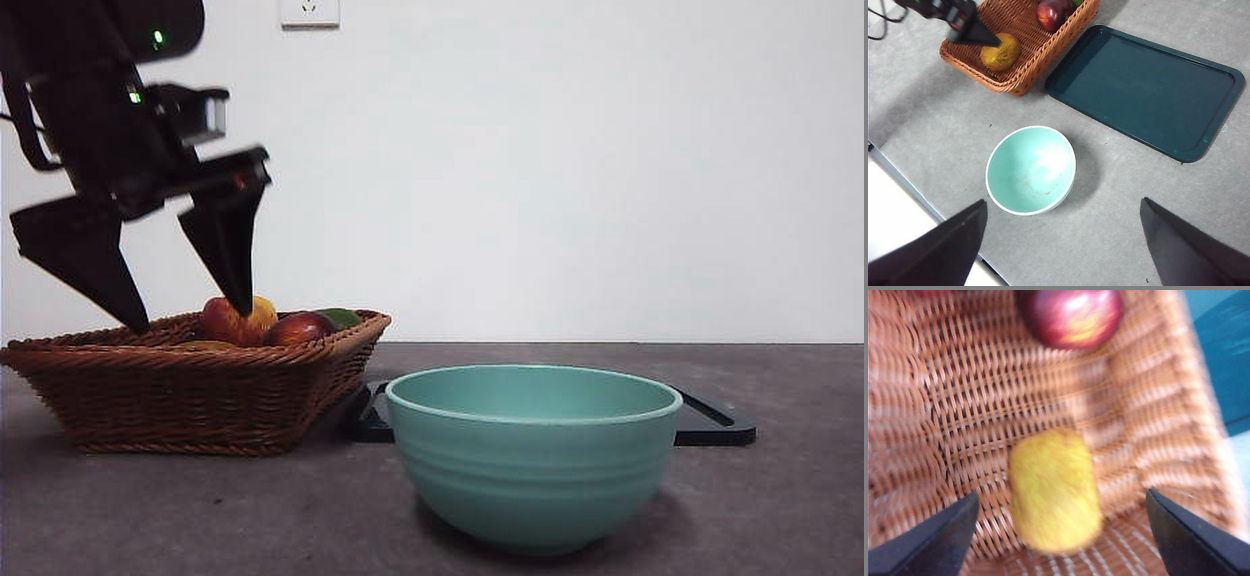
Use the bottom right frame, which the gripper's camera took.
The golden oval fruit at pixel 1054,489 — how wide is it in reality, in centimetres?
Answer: 4.8 cm
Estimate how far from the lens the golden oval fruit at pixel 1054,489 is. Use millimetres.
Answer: 141 mm
